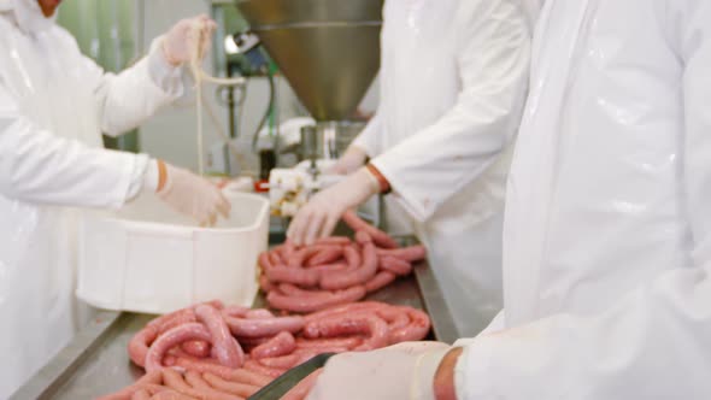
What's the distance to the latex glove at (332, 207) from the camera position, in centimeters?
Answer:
186.0 cm.
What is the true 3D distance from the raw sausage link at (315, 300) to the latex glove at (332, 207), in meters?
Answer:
0.180 m.
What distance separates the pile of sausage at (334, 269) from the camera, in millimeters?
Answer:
1989 mm.
